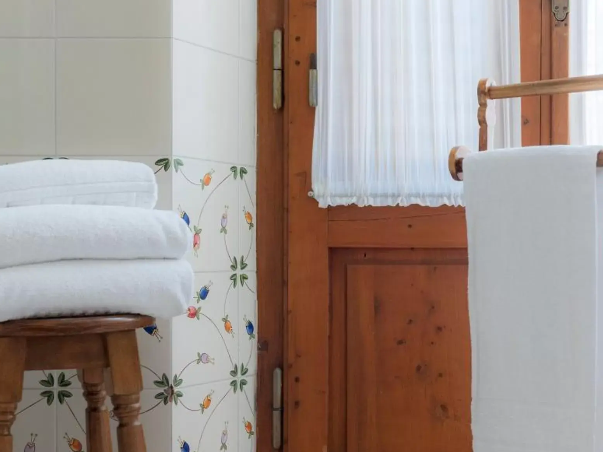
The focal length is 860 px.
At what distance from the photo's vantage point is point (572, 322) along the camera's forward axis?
1.28 m

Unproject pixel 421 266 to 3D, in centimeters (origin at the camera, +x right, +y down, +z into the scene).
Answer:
(25, 8, 176)

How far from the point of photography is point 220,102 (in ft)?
5.65

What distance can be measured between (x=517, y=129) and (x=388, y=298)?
0.43 meters

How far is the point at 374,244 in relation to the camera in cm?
176

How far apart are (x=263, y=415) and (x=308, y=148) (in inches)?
22.3

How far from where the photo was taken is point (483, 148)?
1490mm

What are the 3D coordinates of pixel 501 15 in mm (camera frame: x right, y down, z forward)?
(402, -423, 1741)

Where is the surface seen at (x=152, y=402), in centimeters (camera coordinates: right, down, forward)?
(-28, 33, 159)

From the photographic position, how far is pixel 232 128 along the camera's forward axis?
1751mm

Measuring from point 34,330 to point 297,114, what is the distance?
0.80 metres

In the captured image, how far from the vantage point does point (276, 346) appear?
1.80 m

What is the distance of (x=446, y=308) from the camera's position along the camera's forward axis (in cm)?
175

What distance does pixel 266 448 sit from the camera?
179 cm

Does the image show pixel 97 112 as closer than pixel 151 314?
No

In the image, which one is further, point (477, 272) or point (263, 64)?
point (263, 64)

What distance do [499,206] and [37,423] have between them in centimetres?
94

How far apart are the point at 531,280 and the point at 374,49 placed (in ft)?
2.14

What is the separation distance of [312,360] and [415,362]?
0.21 m

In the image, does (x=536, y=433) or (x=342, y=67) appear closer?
(x=536, y=433)

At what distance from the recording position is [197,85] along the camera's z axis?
5.47ft
